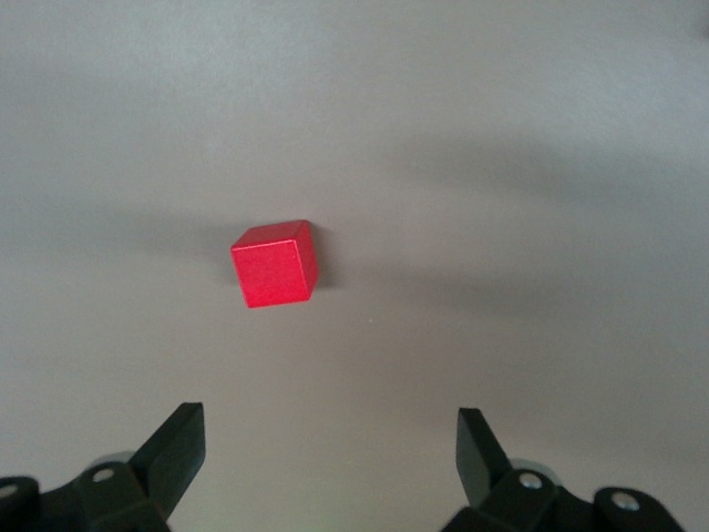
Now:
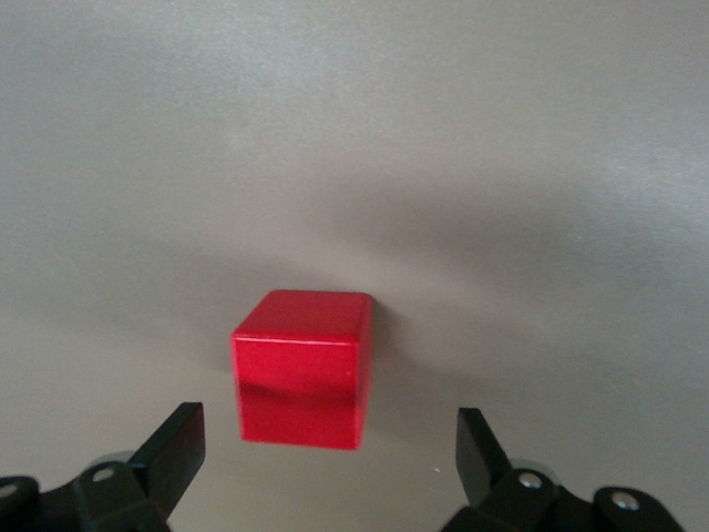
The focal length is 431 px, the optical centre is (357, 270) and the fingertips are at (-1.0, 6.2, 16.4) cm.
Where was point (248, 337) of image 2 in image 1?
[239, 247]
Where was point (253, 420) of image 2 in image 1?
[250, 293]
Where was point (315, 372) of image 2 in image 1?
[278, 258]
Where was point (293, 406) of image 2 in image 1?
[269, 279]
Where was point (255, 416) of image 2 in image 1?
[250, 290]
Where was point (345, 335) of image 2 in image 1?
[292, 236]
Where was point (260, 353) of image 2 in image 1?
[247, 254]
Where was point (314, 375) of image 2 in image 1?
[278, 260]
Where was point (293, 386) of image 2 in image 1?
[268, 268]
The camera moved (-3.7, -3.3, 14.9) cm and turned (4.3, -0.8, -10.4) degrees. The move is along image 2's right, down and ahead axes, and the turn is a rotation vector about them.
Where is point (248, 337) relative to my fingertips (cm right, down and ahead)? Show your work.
In image 1: (239, 247)
Lens distortion: small
Corrected for the turn = (239, 247) rotated by (-4.3, 0.8, 10.4) degrees = (249, 259)
Shift in y = 259 − 337 = -78 px
Pixels from centre = 259 − 270 = -11 px
Depth = (focal length × move down − pixels from centre × move ahead) / shift = (431 × (-3.3) − (-11) × 14.9) / (-78) = (-1422.3 − (-163.9)) / (-78) = -1258.4 / (-78) = 16.1 cm
Right of the camera = (x − centre x) × depth / focal length = (248 − 357) × 16.1 / 431 = -4.1 cm
Down from the camera = (y − centre y) × depth / focal length = (337 − 270) × 16.1 / 431 = 2.5 cm
Offset = (right, down, depth) − fingertips = (-4.1, 2.5, 16.1) − (-1.0, 6.2, 16.4) = (-3.1, -3.7, -0.3) cm
Between the fingers? no
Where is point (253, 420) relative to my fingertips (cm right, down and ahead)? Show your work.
In image 1: (250, 293)
Lens distortion: small
Corrected for the turn = (250, 293) rotated by (-4.3, 0.8, 10.4) degrees = (250, 306)
Shift in y = 306 − 420 = -114 px
Pixels from centre = 306 − 270 = 36 px
Depth = (focal length × move down − pixels from centre × move ahead) / shift = (431 × (-3.3) − 36 × 14.9) / (-114) = (-1422.3 − 536.4) / (-114) = -1958.7 / (-114) = 17.2 cm
Right of the camera = (x − centre x) × depth / focal length = (253 − 357) × 17.2 / 431 = -4.2 cm
Down from the camera = (y − centre y) × depth / focal length = (420 − 270) × 17.2 / 431 = 6.0 cm
Offset = (right, down, depth) − fingertips = (-4.2, 6.0, 17.2) − (-1.0, 6.2, 16.4) = (-3.2, -0.2, 0.8) cm
Between the fingers? maybe
